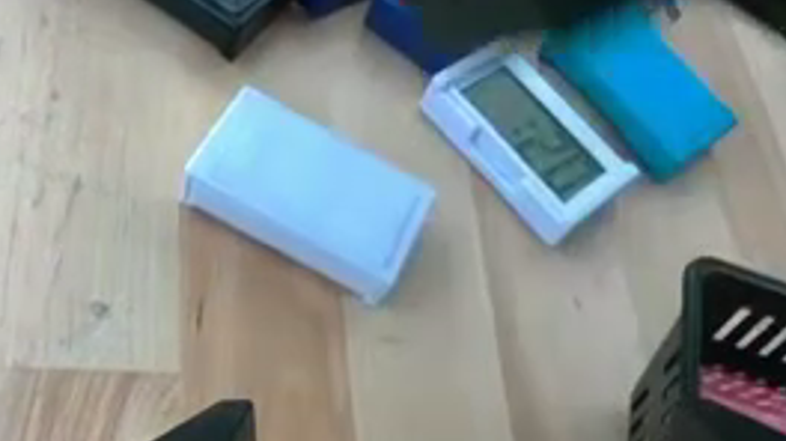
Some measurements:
please estimate depth for the white block at (311,195)
Roughly is fine. Looks like 10 in.
